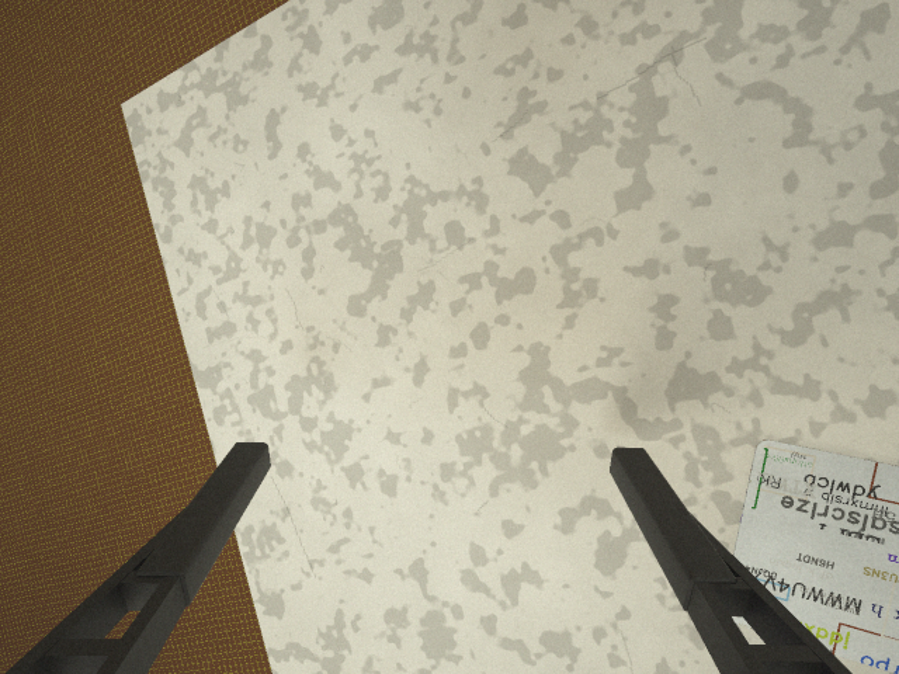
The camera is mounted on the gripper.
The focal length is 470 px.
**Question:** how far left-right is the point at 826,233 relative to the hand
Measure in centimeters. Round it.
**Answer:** Right 10 cm

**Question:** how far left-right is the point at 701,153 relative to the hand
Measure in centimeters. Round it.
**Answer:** Right 7 cm

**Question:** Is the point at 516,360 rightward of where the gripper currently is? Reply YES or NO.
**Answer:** YES

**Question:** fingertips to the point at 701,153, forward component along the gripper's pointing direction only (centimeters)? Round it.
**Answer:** 4 cm

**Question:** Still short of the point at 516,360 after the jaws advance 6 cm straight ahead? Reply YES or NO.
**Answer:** NO

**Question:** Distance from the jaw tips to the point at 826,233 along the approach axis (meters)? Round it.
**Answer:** 0.02 m

